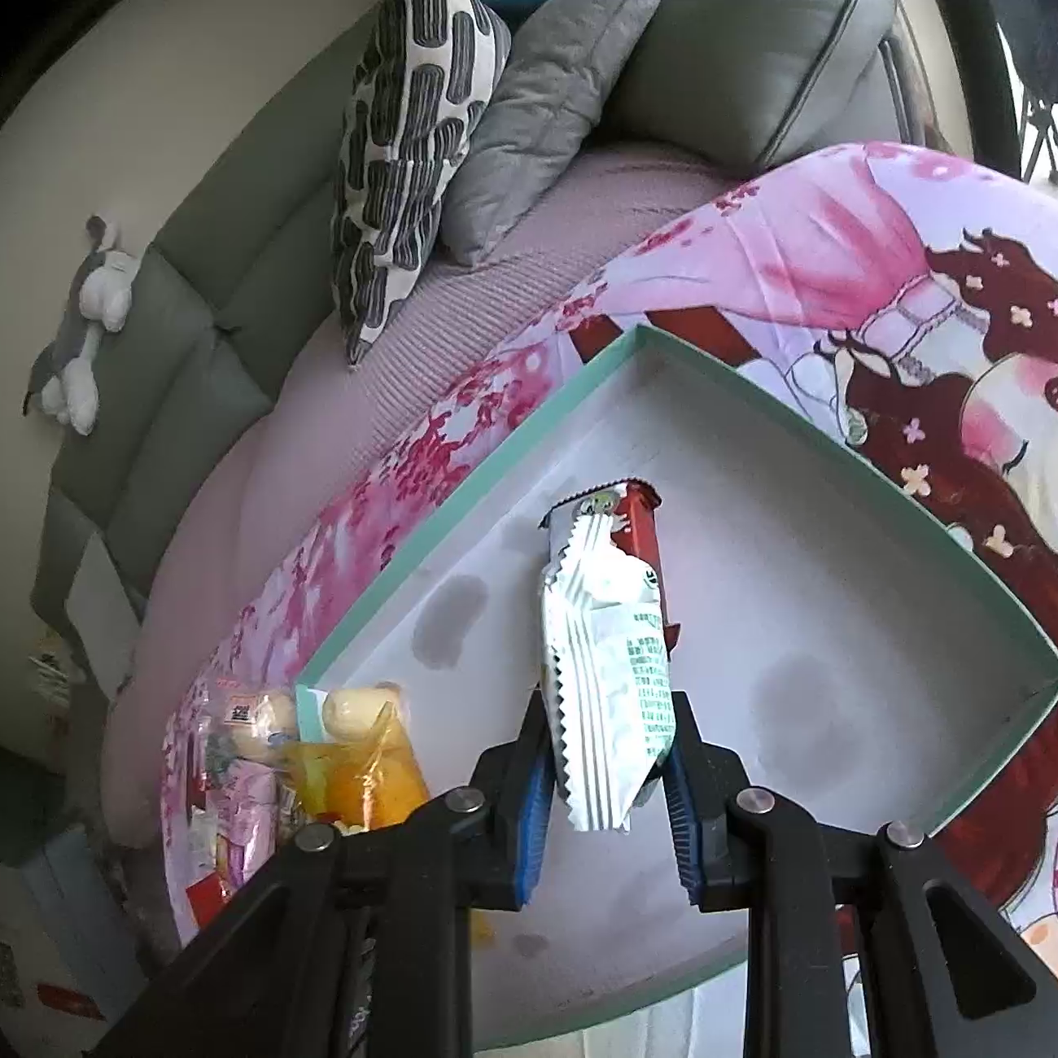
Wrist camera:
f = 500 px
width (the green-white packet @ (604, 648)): 2.6 centimeters
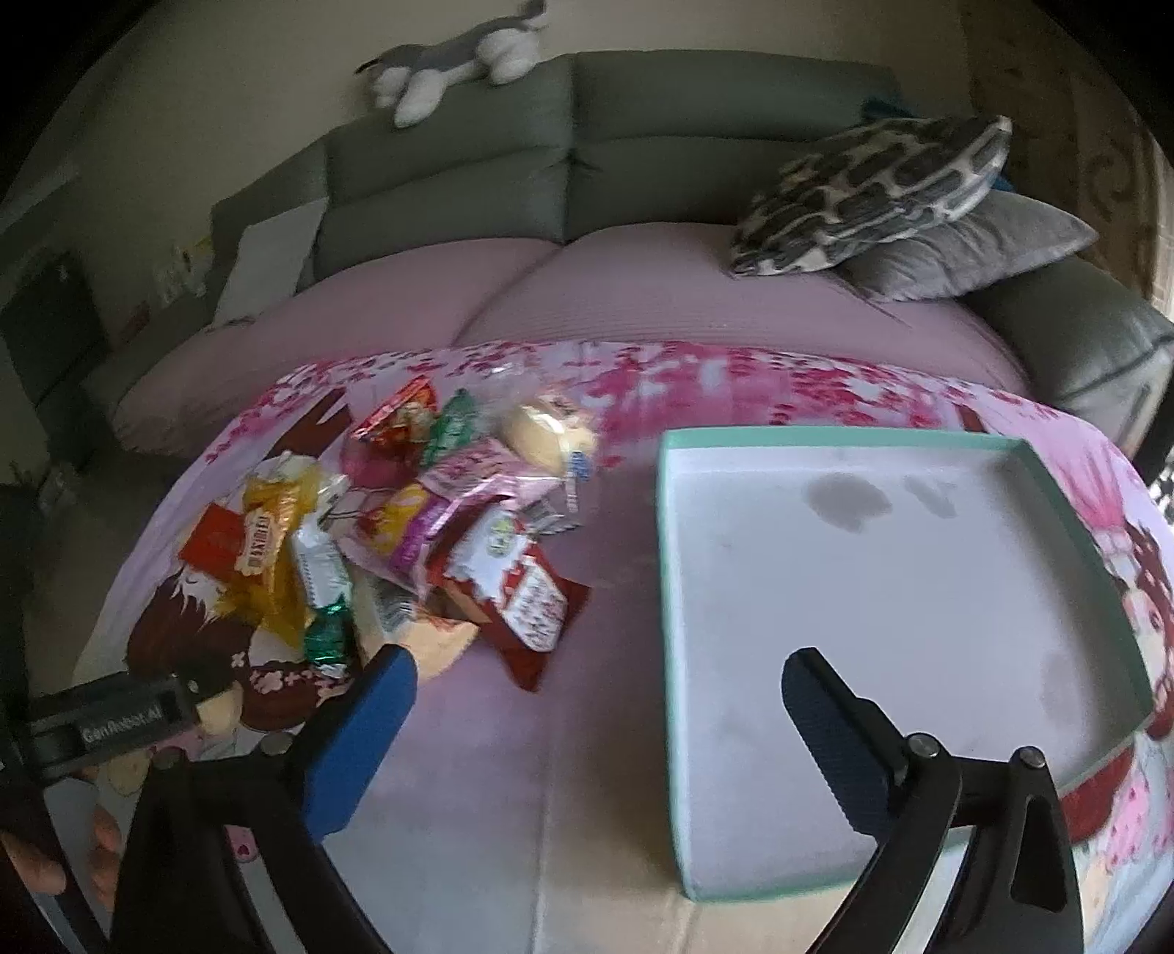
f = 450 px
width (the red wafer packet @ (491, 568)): 4.4 centimeters
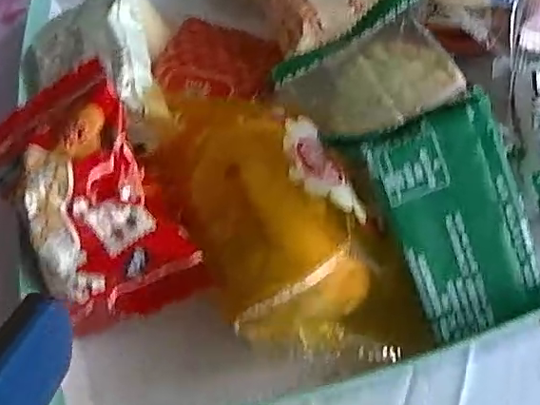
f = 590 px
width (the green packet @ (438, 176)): 4.0 centimeters
